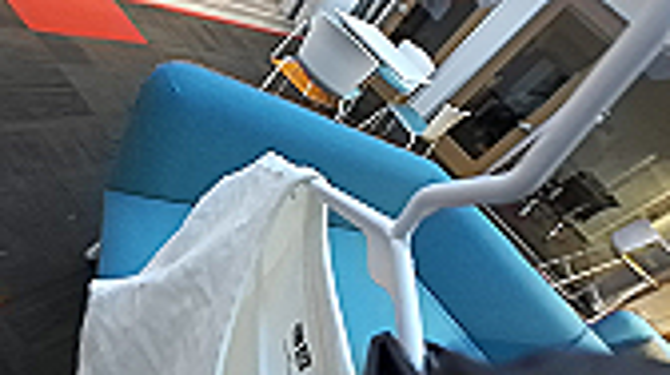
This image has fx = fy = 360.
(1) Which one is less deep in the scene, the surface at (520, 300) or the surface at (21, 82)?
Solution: The surface at (520, 300).
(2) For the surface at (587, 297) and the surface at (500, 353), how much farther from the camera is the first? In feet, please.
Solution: 8.5 ft.
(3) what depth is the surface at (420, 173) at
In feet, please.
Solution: 4.8 ft.
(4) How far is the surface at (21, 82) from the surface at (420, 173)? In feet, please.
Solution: 6.0 ft.
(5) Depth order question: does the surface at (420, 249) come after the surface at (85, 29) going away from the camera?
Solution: No.
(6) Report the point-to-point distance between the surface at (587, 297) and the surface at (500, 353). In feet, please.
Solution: 11.4 ft.
